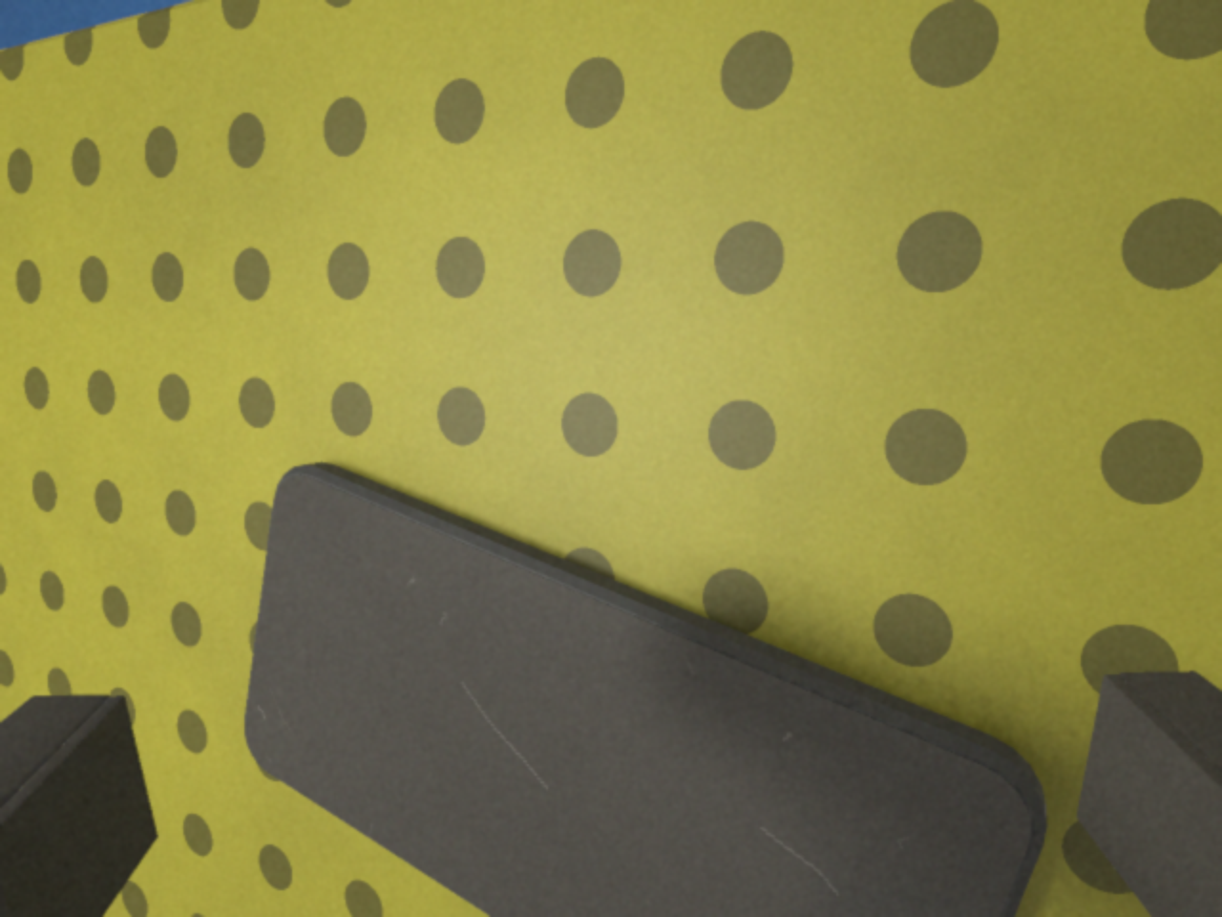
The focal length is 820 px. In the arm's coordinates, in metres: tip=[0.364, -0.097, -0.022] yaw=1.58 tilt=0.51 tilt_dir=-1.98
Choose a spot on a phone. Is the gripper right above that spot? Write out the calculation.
Phone: pixel (602, 734)
Going straight down, the gripper lands at: (766, 608)
Offset right in the picture ≈ -0.028 m
Offset up in the picture ≈ -0.025 m
Picture right, in the arm's axes = (cos(yaw), sin(yaw)) = (cos(1.58), sin(1.58)) = (-0.009, 1.000)
Picture up, in the arm's axes = (-sin(yaw), cos(yaw)) = (-1.000, -0.009)
Move = offset right × picture right + offset up × picture up = -0.028 × (-0.009, 1.000) + (-0.025) × (-1.000, -0.009) = (0.025, -0.028) m
Goal = tip + move = (0.364, -0.097) + (0.025, -0.028) = (0.389, -0.125) m
Length of the move = √(0.025² + (-0.028)²) = 0.038 m
Lined up (within 0.02 m)? 0.038 ≥ 0.02, so no
